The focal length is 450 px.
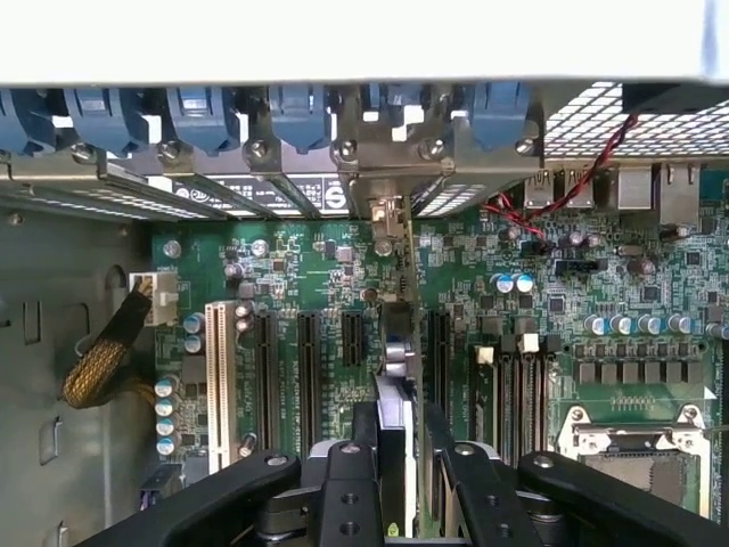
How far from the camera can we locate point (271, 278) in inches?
8.41

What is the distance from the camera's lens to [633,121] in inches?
3.83

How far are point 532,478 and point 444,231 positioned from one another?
13.3cm

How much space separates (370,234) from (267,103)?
118 millimetres

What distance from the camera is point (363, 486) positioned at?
88 mm

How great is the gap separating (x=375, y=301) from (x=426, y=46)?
159 mm

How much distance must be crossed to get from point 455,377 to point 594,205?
100mm

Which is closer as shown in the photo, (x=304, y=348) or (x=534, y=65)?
(x=534, y=65)

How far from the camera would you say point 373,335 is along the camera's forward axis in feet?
0.702

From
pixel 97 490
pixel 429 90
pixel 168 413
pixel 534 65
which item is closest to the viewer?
pixel 534 65

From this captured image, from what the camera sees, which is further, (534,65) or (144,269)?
(144,269)

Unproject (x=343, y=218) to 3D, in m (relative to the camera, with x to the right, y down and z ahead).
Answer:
(-0.010, -0.029, 0.212)

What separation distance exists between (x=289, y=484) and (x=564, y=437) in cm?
16.6

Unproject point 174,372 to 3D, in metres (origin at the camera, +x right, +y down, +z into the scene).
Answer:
(-0.091, 0.045, 0.214)

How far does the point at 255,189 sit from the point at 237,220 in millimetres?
87

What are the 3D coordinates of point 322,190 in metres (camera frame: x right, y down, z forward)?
(-0.012, -0.027, 0.137)

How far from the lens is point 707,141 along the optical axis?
5.93 inches

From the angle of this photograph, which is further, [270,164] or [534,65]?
[270,164]

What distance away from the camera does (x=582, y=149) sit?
163 mm

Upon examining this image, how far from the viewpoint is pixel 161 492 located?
0.639 ft

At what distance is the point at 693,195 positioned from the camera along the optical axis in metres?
0.183

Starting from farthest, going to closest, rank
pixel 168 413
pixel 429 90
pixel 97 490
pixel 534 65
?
pixel 168 413 → pixel 97 490 → pixel 429 90 → pixel 534 65

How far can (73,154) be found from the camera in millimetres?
101
